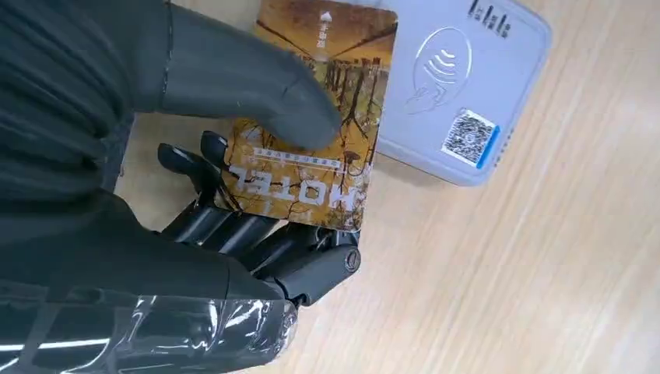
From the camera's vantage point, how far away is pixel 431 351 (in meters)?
0.239

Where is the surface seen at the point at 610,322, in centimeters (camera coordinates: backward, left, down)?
(-28.8, -24.2, 11.4)

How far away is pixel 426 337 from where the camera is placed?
234 mm

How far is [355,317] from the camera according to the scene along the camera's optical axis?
0.706 ft

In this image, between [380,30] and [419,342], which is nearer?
[380,30]

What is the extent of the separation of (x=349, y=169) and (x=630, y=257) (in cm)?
28.3

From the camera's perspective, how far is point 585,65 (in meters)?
0.223

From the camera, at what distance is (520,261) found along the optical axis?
245 millimetres

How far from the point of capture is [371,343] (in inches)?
8.76

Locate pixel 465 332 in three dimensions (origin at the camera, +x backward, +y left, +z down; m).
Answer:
(-0.244, -0.098, 0.104)

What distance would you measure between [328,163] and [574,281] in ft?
0.808

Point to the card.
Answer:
(361, 139)

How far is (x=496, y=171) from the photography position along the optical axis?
0.223m

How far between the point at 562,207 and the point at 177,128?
0.270m

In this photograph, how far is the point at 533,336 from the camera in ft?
0.873

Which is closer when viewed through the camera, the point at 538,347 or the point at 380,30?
the point at 380,30

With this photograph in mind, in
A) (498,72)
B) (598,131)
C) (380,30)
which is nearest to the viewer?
(380,30)

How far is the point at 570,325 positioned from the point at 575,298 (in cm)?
2.4
